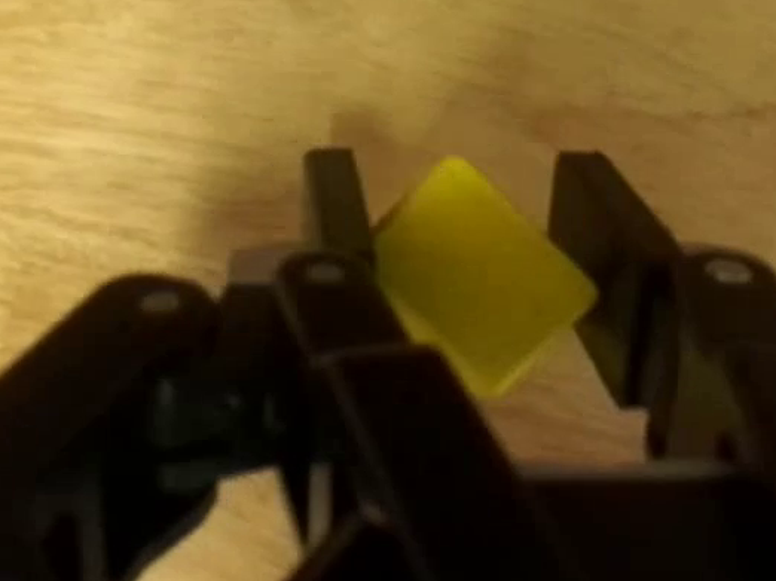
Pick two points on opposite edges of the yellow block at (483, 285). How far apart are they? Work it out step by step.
Actual span ≈ 2.9 cm
Endpoints: (400, 202), (548, 350)
Span in pixels = sqrt((548 - 400)^2 + (350 - 202)^2) = 209 px
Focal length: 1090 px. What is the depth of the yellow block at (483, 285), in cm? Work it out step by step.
Distance = focal length * actual span / span in pixels = 1090 * 2.9 / 209 = 15.1 cm
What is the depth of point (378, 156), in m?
0.204
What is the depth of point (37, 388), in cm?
10.3
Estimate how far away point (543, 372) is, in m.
0.208
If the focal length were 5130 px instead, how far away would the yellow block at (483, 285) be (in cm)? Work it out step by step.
Distance = focal length * actual span / span in pixels = 5130 * 2.9 / 209 = 71.2 cm
